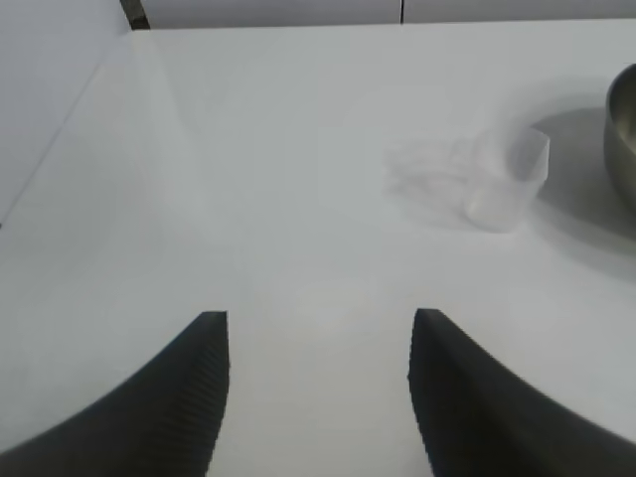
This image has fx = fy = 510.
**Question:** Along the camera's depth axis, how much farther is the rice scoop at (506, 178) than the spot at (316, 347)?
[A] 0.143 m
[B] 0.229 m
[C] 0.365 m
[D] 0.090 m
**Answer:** [D] 0.090 m

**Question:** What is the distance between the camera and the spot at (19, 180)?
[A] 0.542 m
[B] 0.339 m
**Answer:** [A] 0.542 m

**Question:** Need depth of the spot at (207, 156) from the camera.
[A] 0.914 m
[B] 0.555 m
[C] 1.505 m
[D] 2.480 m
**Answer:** [B] 0.555 m

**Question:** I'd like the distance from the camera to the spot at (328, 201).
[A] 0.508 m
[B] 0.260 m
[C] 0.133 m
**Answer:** [A] 0.508 m

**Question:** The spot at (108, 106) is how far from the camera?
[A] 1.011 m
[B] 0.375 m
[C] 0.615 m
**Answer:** [C] 0.615 m

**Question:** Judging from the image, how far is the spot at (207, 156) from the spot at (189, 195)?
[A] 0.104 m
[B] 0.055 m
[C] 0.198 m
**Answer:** [B] 0.055 m

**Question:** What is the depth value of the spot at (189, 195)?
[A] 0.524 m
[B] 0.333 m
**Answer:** [A] 0.524 m

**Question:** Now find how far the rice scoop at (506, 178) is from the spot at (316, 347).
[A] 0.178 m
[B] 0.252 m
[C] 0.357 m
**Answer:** [B] 0.252 m

